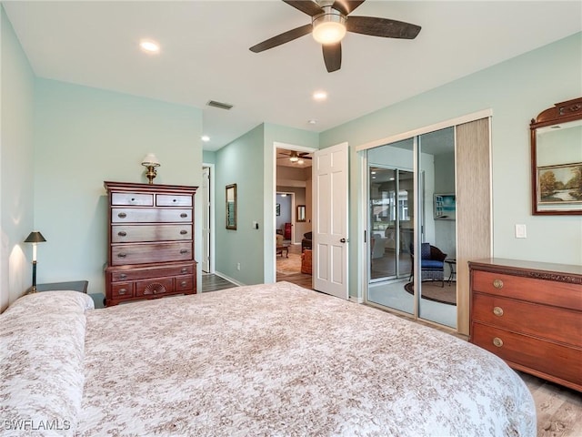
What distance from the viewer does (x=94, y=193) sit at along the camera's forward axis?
3.23m

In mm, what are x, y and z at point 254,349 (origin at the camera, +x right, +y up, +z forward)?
(-160, -567, 1240)

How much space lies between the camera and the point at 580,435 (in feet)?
5.47

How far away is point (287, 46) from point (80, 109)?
2435 mm

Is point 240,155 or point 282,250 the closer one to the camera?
point 240,155

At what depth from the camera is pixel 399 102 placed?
3.61 m

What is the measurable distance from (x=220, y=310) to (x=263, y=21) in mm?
2110

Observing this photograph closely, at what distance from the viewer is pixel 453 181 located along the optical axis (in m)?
3.17

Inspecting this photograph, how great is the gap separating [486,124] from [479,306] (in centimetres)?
174

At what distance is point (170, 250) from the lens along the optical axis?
316 cm

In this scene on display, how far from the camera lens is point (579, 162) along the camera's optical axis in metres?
2.26

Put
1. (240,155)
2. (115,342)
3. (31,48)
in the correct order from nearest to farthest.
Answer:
(115,342) → (31,48) → (240,155)

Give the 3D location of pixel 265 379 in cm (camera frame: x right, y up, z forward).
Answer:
(-9, -56, 100)

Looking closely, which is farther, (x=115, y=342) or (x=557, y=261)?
(x=557, y=261)

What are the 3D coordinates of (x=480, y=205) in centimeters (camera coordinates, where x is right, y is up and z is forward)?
(190, 13, 286)

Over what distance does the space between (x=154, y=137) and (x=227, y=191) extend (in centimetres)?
222

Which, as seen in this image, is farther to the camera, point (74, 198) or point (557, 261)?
point (74, 198)

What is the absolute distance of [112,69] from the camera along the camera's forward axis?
2.82 metres

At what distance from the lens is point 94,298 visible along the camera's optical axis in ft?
9.50

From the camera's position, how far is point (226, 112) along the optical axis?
3986 millimetres

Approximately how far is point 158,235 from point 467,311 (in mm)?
3364

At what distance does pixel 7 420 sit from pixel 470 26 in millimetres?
3219

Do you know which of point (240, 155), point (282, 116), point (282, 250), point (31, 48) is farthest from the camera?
point (282, 250)
